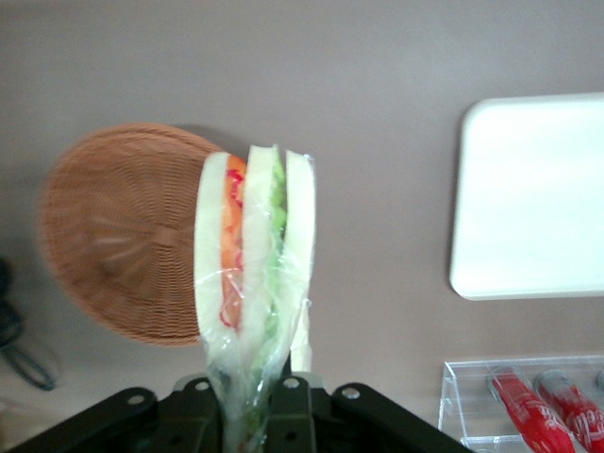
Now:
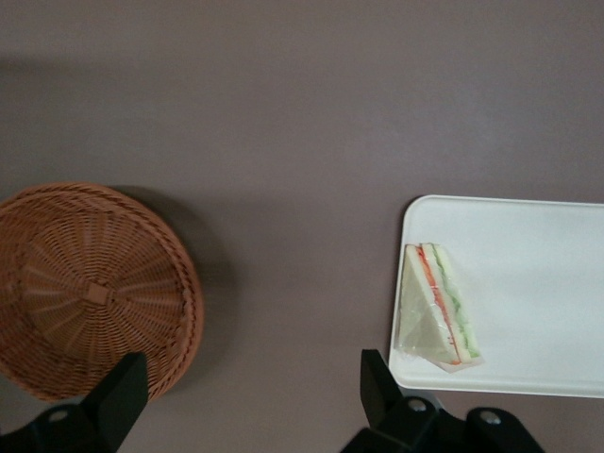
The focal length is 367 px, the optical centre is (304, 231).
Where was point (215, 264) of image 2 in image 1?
hidden
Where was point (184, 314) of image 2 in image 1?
hidden
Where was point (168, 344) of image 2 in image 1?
hidden
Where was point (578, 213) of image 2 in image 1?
out of view
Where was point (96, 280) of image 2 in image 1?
[163, 222]
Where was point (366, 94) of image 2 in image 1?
out of view
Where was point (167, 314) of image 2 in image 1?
hidden
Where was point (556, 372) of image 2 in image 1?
out of view
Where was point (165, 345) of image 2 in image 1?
hidden
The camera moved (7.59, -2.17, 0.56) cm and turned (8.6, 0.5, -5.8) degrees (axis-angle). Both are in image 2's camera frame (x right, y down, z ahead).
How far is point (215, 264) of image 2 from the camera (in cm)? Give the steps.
Same point in image 1: hidden, so can't triangulate
Estimated depth ≈ 48.1 cm
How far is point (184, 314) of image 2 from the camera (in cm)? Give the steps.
Same point in image 1: hidden, so can't triangulate
Estimated depth ≈ 46.4 cm
